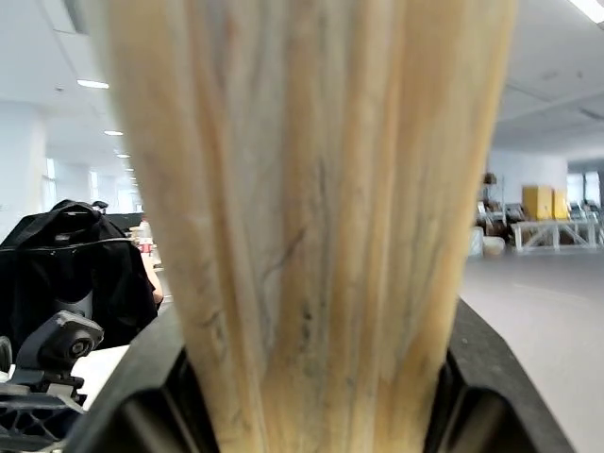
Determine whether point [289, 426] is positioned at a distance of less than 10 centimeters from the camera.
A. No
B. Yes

B

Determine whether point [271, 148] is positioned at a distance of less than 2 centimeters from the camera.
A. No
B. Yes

A

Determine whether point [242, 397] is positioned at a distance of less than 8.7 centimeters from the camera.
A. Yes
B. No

A

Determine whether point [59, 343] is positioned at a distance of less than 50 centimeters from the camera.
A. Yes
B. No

A

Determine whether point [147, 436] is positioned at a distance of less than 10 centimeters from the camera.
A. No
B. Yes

B

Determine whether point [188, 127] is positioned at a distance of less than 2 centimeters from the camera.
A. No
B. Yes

A

